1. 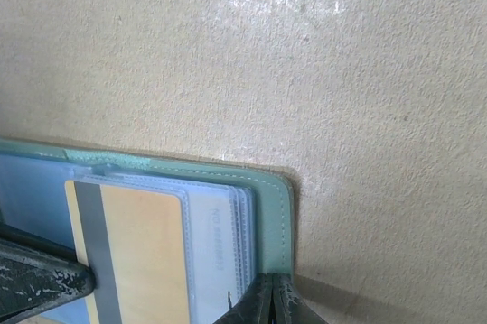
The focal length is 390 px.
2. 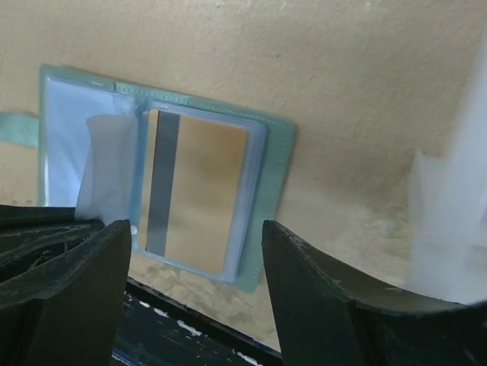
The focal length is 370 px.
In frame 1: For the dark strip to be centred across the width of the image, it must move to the right.
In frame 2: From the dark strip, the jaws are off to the right as seen in the photo.
